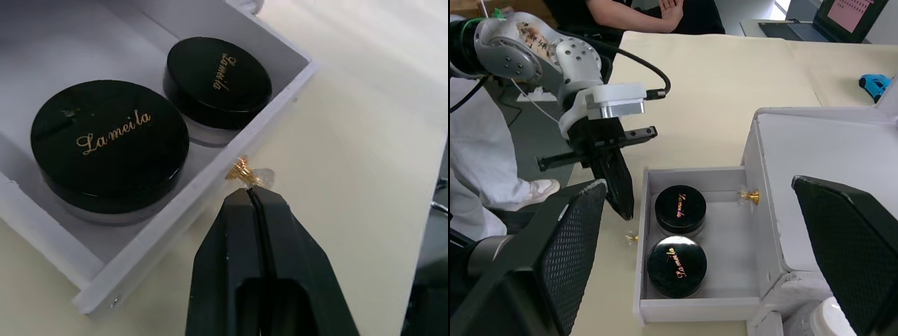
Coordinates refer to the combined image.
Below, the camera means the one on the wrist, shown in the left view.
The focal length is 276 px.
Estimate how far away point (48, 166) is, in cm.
8.8
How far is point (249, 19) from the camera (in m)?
0.146
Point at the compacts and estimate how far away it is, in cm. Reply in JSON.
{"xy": [110, 143], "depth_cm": 9.5}
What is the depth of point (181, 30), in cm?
17.2
